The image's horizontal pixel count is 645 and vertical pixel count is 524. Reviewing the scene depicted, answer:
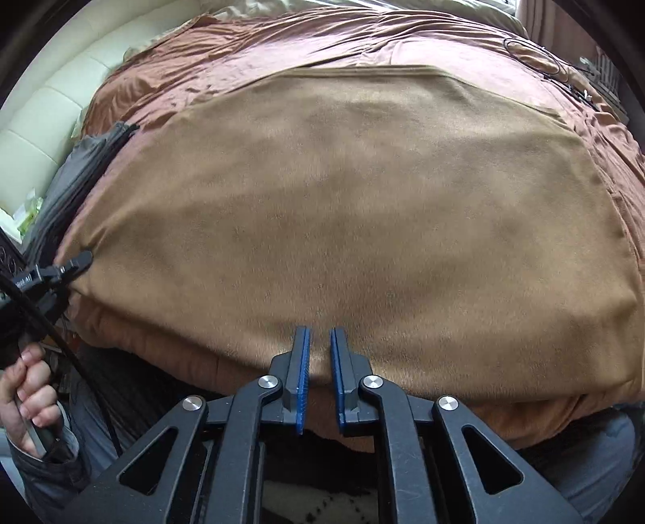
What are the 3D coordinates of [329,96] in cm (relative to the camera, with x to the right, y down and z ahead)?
(0.7, -17.8, 22.0)

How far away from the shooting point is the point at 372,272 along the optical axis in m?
0.131

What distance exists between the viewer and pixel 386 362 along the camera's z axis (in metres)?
0.110

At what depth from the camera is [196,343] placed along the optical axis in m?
0.126

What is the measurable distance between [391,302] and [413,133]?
0.478 feet

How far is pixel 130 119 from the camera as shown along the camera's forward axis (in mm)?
420

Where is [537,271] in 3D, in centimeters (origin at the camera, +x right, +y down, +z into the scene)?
(12.7, 0.1, 11.3)

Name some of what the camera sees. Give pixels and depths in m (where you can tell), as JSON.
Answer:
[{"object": "shiny copper bedspread", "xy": [281, 44]}, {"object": "tan cloth", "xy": [363, 210], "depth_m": 0.149}]

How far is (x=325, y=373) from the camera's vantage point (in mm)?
108

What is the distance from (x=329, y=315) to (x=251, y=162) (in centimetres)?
13.6

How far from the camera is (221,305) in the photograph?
0.437 feet

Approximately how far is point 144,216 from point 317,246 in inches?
5.89

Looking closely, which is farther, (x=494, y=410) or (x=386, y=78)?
(x=386, y=78)

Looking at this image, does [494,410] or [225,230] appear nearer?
[494,410]

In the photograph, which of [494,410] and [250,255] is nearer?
[494,410]

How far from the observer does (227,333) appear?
12.5 cm

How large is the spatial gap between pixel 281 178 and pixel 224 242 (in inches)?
2.33

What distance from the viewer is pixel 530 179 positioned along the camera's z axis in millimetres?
144
